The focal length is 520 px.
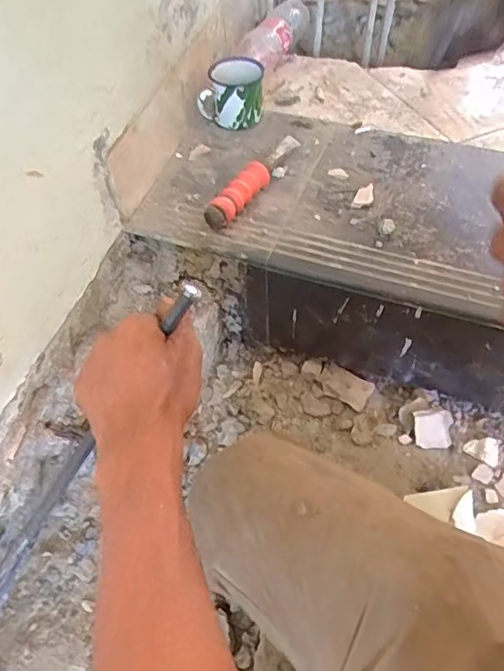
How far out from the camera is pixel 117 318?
0.65 metres

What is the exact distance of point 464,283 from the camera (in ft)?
1.85

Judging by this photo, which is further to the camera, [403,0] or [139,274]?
[403,0]

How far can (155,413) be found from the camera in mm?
356

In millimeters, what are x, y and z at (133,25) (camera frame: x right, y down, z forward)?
(-127, -332, 561)

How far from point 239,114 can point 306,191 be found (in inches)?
6.48

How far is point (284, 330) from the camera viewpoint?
67.3cm

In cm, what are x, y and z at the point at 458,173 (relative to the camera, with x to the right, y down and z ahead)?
(26.5, -20.9, 67.5)

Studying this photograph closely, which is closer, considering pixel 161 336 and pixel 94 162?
pixel 161 336

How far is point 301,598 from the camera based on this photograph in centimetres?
41.4

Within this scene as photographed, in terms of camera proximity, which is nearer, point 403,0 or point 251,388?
point 251,388

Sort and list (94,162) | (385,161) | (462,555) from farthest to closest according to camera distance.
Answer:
(385,161) → (94,162) → (462,555)

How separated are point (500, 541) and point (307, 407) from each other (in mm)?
273

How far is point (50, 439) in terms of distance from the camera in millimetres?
581

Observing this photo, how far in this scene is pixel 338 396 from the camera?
700 mm

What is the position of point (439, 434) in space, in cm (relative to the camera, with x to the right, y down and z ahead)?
(23.8, 12.5, 66.6)

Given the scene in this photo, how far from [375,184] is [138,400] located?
460 millimetres

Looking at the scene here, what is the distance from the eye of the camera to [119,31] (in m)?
0.54

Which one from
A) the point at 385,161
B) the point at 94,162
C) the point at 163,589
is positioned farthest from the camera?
the point at 385,161

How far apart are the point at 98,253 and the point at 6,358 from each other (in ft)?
0.56

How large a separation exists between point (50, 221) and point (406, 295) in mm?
363

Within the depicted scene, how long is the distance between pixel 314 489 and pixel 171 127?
513 millimetres

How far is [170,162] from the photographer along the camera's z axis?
2.306 feet
